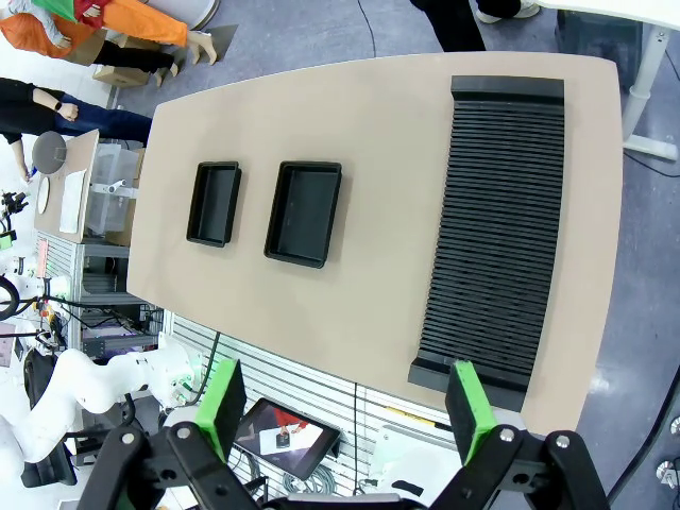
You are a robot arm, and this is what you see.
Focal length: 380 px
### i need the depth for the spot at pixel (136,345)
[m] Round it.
2.08 m.

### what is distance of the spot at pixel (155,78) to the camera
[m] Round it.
2.59 m.

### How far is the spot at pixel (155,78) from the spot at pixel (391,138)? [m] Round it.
2.85 m.

